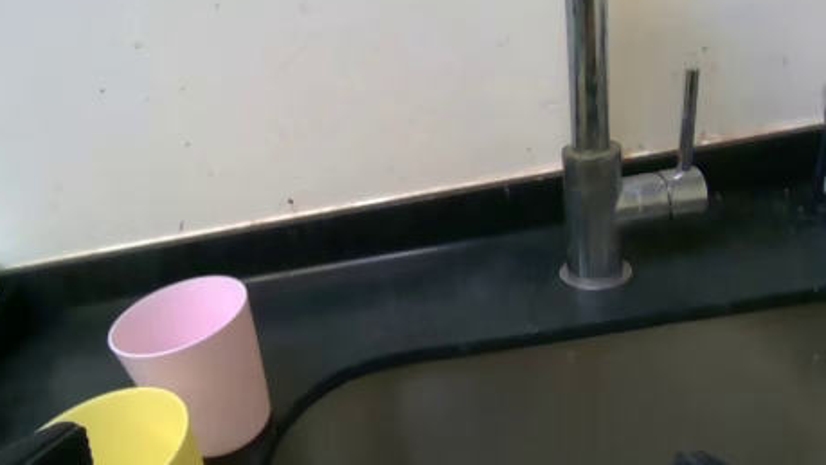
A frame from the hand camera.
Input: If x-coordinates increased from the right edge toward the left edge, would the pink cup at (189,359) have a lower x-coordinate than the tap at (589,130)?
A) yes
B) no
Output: B) no
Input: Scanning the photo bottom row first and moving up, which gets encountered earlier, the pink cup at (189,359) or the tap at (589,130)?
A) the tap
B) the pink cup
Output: B) the pink cup
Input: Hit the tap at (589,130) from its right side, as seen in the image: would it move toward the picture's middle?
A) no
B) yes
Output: B) yes
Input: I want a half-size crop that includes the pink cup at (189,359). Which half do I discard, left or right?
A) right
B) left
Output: A) right
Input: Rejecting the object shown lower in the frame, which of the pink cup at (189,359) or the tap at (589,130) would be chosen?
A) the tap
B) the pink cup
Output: A) the tap
